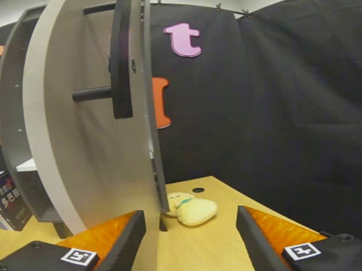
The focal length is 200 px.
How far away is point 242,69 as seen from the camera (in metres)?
1.152

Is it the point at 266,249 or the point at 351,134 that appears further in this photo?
the point at 351,134

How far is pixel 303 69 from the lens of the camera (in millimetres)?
951

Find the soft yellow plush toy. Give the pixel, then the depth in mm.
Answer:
[192, 210], 645 mm

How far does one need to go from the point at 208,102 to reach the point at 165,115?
26.0cm

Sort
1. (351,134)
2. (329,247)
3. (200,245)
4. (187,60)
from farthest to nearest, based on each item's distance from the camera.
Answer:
1. (187,60)
2. (351,134)
3. (200,245)
4. (329,247)

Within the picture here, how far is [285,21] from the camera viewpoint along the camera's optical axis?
3.147ft

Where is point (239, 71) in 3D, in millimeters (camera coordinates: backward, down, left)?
(-1148, -457, -353)

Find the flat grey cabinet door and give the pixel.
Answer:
(84,161)

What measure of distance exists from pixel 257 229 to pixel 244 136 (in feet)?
3.708

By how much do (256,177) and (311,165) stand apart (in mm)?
390

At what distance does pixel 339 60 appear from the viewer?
760 mm

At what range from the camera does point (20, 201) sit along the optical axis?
1.973 feet

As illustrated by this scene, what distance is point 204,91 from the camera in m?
1.106

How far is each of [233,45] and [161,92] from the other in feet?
1.905

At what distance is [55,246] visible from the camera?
0.243 feet

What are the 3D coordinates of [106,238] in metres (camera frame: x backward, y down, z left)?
(-0.104, 0.071, 0.046)

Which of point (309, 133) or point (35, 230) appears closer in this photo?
point (35, 230)

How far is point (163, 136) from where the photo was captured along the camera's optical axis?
1067 mm

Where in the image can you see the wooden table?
[195, 266]
